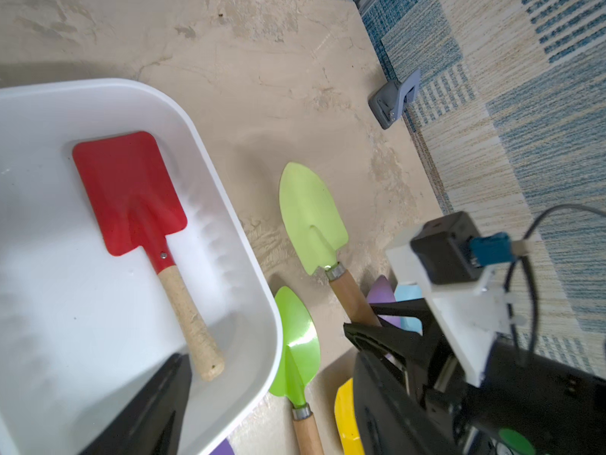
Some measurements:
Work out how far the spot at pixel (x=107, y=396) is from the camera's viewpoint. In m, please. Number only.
0.18
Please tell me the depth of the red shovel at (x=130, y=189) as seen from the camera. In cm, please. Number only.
20
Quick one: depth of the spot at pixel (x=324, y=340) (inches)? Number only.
12
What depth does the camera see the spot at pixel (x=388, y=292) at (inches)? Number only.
14
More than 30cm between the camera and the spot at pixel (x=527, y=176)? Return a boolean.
True
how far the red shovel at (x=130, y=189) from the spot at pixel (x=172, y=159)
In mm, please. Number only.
46
